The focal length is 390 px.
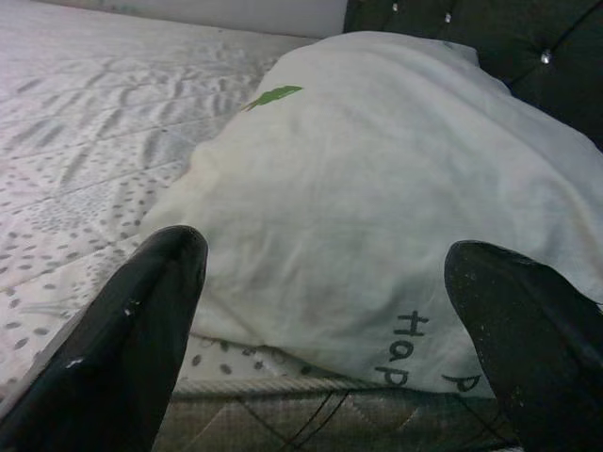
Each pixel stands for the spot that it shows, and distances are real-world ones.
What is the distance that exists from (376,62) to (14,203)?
358 millimetres

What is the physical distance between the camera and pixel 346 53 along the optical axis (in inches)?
14.06

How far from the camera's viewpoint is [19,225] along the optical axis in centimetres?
33.5

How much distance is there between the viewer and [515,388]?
73 mm

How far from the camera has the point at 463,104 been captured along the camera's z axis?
0.266m

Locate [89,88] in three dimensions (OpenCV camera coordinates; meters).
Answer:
(-0.363, -0.230, 0.640)

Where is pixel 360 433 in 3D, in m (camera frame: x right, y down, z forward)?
(0.037, 0.142, 0.259)

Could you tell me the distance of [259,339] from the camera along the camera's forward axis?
0.840ft

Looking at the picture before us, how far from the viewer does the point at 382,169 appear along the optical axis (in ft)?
0.768

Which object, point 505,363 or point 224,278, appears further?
point 224,278

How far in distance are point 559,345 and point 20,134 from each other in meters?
0.587

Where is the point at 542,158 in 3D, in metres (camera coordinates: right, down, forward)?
(0.142, -0.040, 0.229)

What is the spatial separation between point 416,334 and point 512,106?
7.75 inches

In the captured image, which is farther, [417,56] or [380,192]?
[417,56]

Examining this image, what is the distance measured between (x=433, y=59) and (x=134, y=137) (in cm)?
38.9

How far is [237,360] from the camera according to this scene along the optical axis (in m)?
0.260

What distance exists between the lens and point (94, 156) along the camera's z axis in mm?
456

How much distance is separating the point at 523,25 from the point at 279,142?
504 mm

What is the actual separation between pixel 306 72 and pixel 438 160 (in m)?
0.159

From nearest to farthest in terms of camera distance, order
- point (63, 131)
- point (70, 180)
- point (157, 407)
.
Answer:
point (157, 407) < point (70, 180) < point (63, 131)

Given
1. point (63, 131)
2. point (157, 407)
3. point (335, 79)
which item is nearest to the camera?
point (157, 407)

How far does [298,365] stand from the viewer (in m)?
0.263
